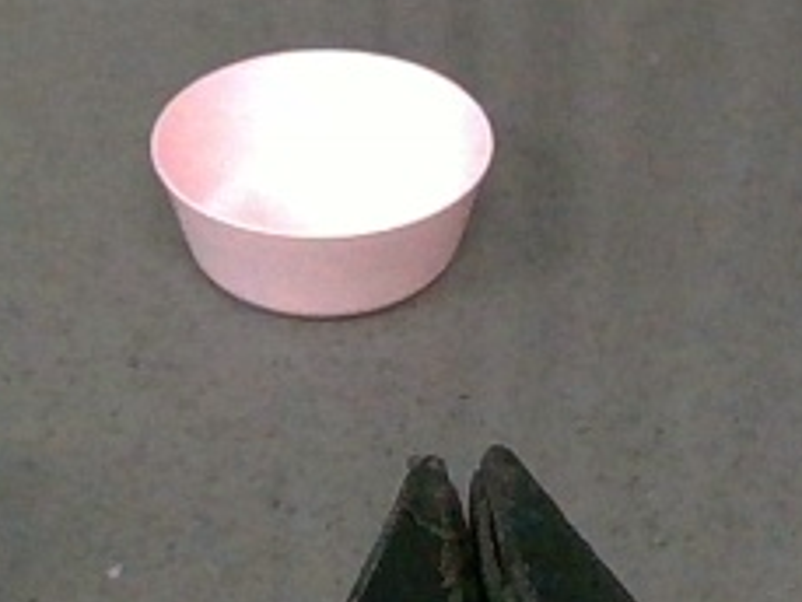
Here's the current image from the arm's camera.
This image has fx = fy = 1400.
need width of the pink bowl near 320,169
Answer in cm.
11.2cm
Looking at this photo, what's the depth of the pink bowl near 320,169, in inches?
21.5in
